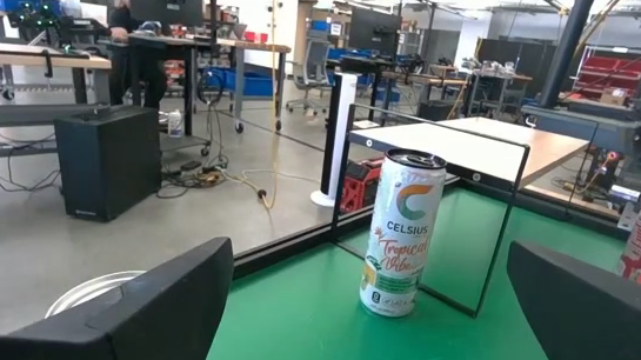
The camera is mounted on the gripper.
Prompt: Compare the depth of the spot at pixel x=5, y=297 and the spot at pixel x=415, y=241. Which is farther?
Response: spot at pixel x=5, y=297

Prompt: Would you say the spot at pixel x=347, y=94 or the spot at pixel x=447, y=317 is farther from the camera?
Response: spot at pixel x=347, y=94

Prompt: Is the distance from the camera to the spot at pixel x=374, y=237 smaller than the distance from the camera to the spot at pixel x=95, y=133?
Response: yes

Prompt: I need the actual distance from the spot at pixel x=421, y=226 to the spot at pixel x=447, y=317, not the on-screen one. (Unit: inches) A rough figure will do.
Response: 4

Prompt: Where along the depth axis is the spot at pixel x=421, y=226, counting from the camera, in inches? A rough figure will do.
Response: 13

